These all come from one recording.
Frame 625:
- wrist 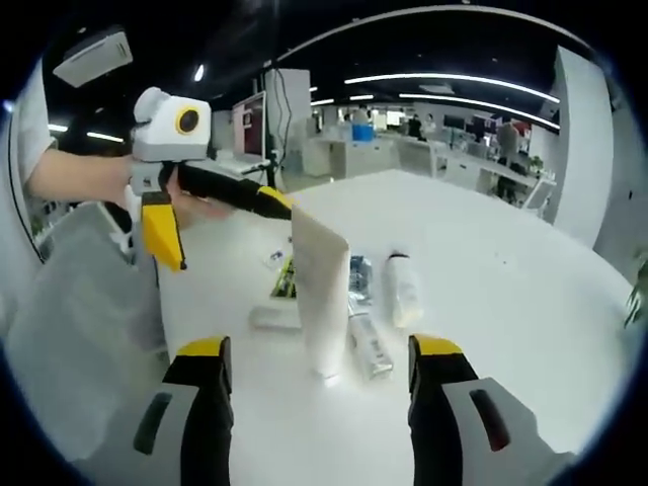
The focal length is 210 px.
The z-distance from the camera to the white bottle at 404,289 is 0.270 metres.
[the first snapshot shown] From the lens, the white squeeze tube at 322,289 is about 0.123 metres away.
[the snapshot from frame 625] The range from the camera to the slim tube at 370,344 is 0.212 metres.
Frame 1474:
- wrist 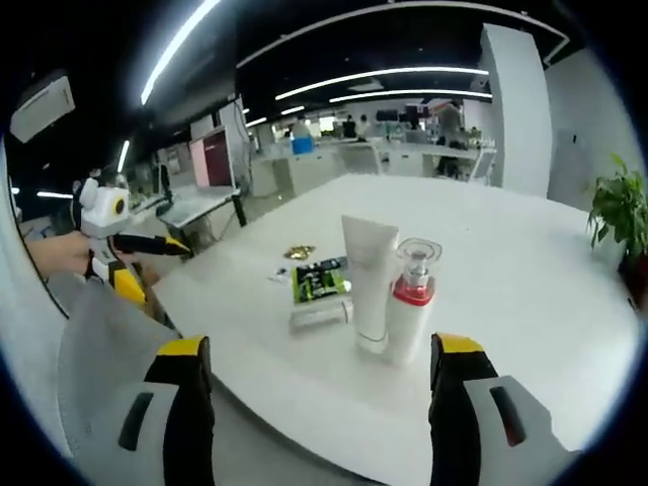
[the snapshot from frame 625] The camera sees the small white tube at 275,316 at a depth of 0.256 metres.
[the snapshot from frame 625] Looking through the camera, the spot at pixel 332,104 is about 4.526 metres away.
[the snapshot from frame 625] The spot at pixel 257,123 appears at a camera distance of 0.622 metres.
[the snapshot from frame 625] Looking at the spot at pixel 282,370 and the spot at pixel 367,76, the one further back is the spot at pixel 367,76.
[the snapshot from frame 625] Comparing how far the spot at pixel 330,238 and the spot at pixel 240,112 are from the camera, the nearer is the spot at pixel 330,238.
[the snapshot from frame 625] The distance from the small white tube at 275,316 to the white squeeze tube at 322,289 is 0.157 metres.
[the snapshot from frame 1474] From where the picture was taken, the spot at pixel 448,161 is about 2.738 metres away.
